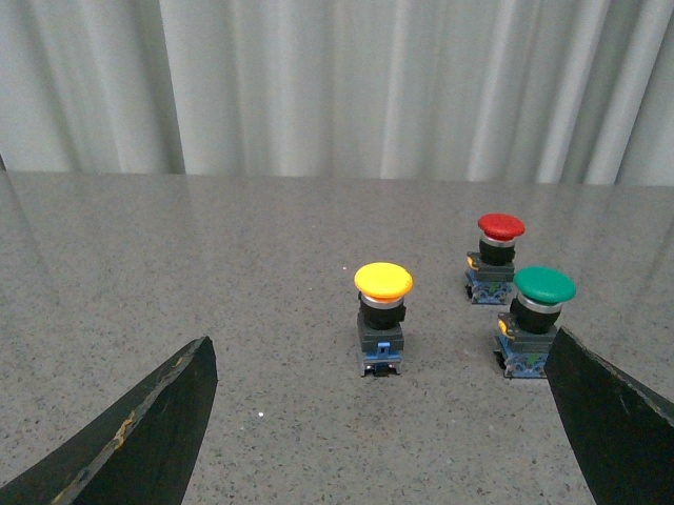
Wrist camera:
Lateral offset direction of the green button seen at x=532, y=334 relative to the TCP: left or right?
right
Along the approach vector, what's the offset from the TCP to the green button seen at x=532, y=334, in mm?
145 millimeters
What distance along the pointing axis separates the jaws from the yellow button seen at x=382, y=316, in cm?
14.7 centimeters
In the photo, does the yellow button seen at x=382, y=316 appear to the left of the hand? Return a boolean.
false
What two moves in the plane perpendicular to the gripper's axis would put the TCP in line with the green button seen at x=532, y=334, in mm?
right: 126 millimeters; down: 119 millimeters
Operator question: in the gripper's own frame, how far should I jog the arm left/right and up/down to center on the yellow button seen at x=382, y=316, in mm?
right: 22 millimeters; down: 104 millimeters
